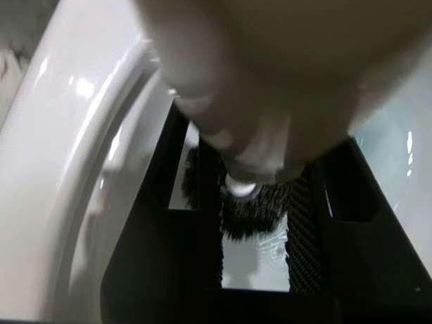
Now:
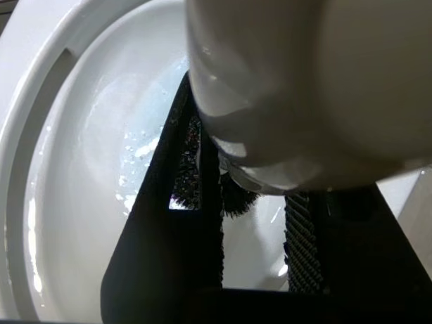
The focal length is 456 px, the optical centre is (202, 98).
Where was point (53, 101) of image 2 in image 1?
[109, 153]
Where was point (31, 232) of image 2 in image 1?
out of view
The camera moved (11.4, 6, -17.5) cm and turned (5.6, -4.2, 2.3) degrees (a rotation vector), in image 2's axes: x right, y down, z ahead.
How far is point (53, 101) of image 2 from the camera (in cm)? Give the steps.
Same point in image 1: (109, 153)
Lens distortion: small
Corrected for the turn = (109, 153) rotated by (-5.6, 4.2, -2.3) degrees = (145, 201)
Shift in y = 201 - 101 = 100 px
Pixels from centre = 201 - 98 = 103 px
Depth = (focal length * move down - pixels from centre * move ahead) / shift = (456 * 6 - 103 * (-17.5)) / 100 = (2736 - (-1802.5)) / 100 = 4538.5 / 100 = 45.4 cm
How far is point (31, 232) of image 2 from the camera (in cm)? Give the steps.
Same point in image 1: out of view, so can't triangulate
Depth by eye ≈ 40.8 cm
